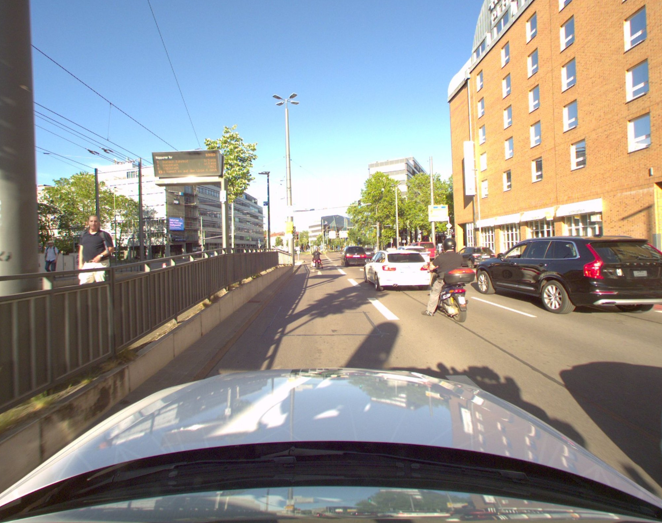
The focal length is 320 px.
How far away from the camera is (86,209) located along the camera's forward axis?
67.2 metres

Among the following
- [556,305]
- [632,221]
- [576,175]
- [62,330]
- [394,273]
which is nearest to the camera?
[62,330]

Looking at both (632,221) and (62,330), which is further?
(632,221)

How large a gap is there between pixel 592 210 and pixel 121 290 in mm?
25373

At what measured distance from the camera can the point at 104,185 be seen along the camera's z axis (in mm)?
67272

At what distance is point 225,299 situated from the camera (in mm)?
6463

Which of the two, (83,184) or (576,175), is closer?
(576,175)

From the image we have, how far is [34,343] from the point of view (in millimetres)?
2192

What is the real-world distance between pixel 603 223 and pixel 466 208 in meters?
17.8

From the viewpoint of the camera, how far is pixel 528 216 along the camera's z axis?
26529 millimetres

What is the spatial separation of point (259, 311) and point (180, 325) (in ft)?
10.7

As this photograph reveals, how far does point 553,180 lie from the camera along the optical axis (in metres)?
24.1

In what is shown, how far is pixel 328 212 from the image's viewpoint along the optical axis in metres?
39.1

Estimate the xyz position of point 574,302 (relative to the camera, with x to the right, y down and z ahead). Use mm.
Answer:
(5122, 841, 7161)

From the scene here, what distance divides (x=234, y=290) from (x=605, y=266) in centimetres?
764

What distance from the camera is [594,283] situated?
669 centimetres

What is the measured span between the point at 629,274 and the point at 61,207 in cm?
7683

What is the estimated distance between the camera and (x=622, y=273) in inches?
268

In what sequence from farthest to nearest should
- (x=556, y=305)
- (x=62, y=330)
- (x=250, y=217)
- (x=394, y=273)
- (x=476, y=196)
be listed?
1. (x=250, y=217)
2. (x=476, y=196)
3. (x=394, y=273)
4. (x=556, y=305)
5. (x=62, y=330)

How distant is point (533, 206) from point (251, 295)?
84.5 feet

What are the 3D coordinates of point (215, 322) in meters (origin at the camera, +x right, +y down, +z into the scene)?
(-2.17, 1.12, 5.86)

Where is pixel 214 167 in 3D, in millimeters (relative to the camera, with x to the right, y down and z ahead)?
(-2921, -2299, 7684)

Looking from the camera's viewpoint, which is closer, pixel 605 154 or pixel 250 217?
pixel 605 154
